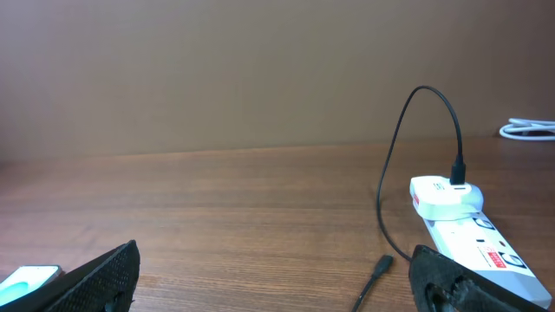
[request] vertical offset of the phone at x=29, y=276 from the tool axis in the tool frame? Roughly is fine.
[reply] down by 22cm
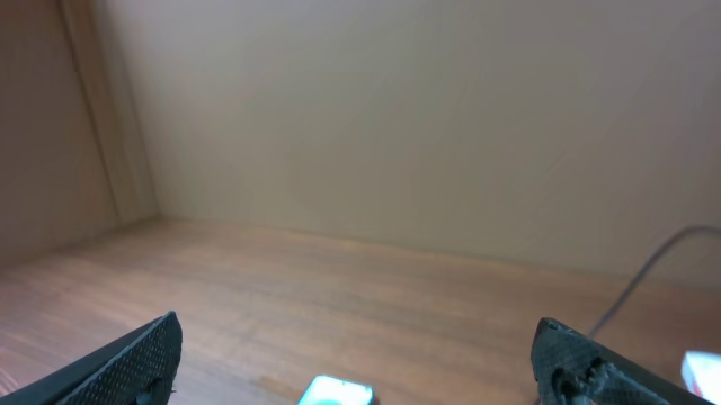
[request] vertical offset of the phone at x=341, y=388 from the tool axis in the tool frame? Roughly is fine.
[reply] down by 26cm
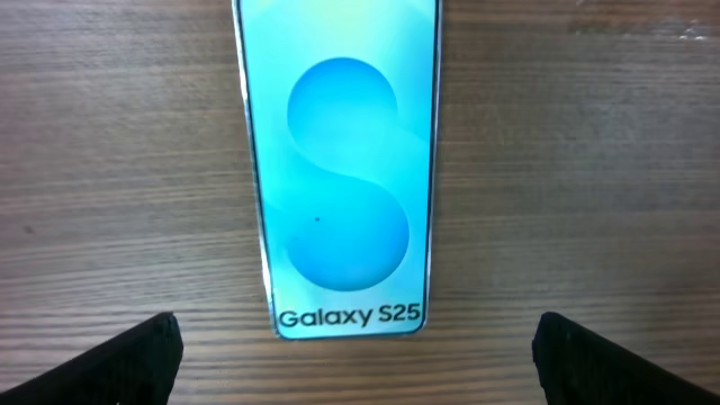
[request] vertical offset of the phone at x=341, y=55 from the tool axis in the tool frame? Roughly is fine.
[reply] up by 6cm
